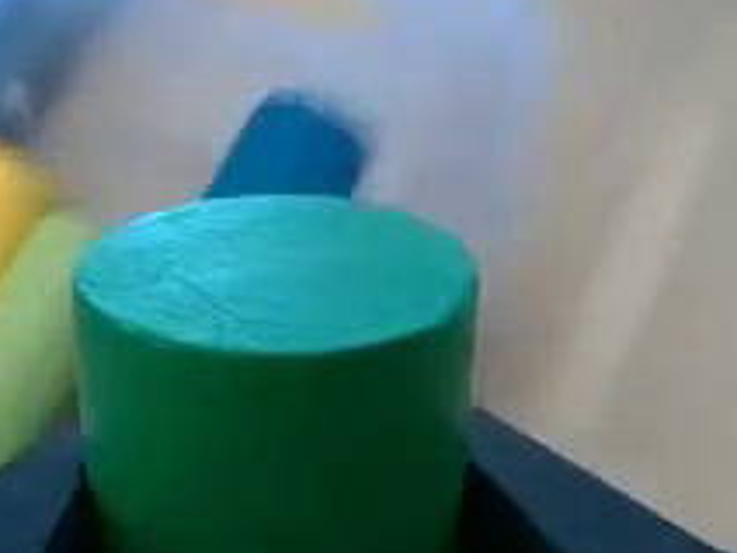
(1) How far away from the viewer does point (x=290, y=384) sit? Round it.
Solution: roughly 8 cm
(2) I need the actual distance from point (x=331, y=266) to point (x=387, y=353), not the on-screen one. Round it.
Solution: roughly 1 cm
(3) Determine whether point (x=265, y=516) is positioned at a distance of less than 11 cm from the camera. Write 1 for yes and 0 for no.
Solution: 1
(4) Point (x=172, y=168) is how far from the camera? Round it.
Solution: roughly 28 cm
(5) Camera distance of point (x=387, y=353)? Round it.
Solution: roughly 8 cm
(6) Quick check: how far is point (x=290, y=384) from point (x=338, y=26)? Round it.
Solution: roughly 17 cm
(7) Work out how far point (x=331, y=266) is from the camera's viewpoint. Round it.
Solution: roughly 9 cm
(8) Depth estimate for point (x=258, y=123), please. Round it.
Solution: roughly 25 cm
